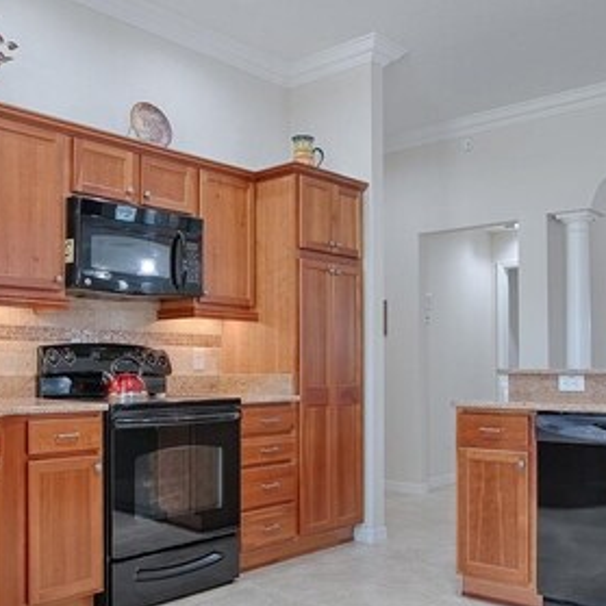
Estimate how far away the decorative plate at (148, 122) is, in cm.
406.2
